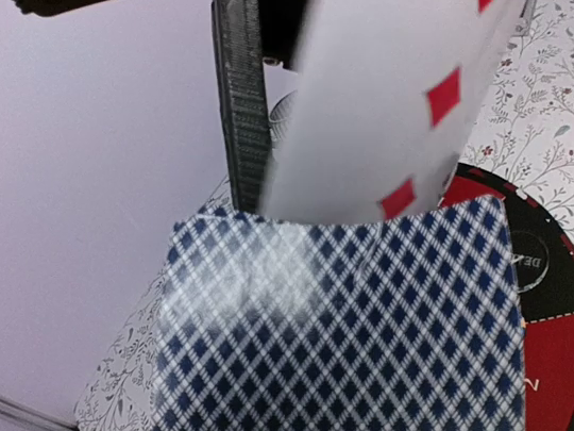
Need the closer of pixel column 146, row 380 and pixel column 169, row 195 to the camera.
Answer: Between pixel column 146, row 380 and pixel column 169, row 195, the lens is nearest to pixel column 146, row 380.
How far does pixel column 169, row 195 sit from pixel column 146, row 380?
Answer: The segment joining pixel column 146, row 380 and pixel column 169, row 195 has a length of 319 millimetres.
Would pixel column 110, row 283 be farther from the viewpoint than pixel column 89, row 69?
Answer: yes
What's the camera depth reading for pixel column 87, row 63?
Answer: The z-distance from the camera to pixel column 87, row 63 is 490 millimetres.
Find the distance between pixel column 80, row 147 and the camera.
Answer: In this image, the depth of pixel column 80, row 147 is roughly 512 millimetres.
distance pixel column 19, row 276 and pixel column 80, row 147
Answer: Going straight from pixel column 19, row 276 to pixel column 80, row 147 covers 233 millimetres.
